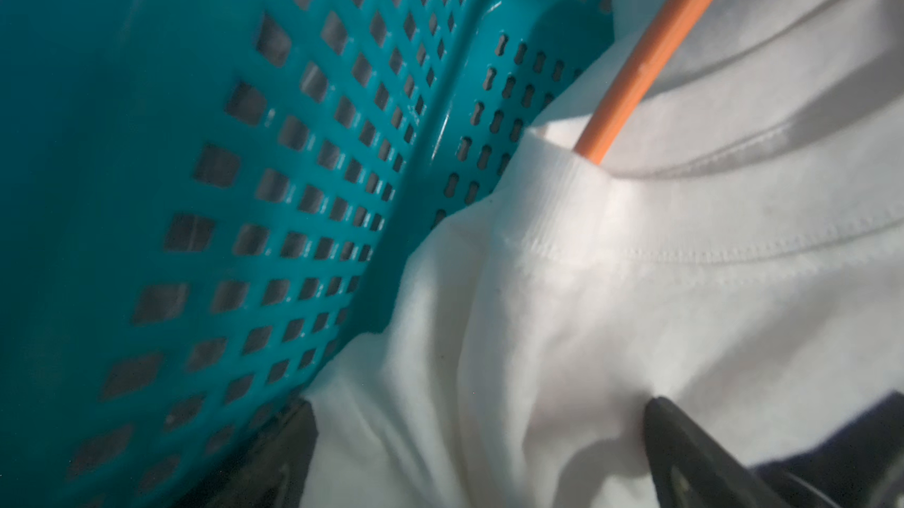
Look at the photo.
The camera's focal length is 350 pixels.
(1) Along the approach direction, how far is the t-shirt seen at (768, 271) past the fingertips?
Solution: about 0.7 centimeters
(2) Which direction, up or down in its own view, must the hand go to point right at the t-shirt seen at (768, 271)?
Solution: up
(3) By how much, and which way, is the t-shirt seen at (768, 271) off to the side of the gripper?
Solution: 6.7 centimeters right
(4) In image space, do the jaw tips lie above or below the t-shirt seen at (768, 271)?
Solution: below
